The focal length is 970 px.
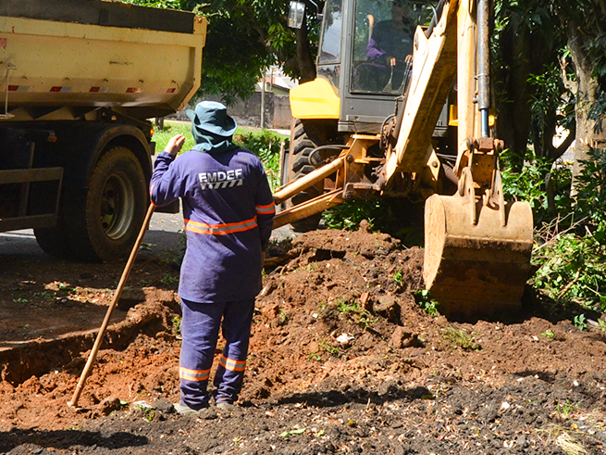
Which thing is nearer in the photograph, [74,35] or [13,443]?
[13,443]

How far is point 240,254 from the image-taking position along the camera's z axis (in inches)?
213

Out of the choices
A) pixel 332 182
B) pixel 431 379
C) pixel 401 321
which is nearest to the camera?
pixel 431 379

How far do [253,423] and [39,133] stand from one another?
4.24 meters

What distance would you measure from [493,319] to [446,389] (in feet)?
4.57

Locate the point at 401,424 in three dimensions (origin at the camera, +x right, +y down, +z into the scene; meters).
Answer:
(0.53, 1.06, 5.32)

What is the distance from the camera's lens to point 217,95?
2479 centimetres

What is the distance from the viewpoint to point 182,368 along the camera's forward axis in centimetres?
546

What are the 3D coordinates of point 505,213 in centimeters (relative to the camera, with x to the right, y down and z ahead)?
(140, -10, 676)

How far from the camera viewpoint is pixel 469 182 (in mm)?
6709

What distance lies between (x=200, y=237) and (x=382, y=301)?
7.60 feet

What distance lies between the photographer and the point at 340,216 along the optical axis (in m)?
10.1

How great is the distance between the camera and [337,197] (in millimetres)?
8535

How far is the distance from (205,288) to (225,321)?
0.30 m

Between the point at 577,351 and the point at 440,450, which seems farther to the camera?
the point at 577,351

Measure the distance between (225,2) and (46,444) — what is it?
13285mm

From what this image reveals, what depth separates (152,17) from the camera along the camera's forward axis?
8.88 meters

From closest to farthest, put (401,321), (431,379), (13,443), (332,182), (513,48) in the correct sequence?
(13,443) → (431,379) → (401,321) → (332,182) → (513,48)

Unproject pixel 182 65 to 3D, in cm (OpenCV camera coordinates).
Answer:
(-120, -162, 959)

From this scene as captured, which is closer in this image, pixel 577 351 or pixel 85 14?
pixel 577 351

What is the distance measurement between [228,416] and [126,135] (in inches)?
177

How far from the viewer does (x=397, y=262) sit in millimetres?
8092

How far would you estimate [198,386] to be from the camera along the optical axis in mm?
5427
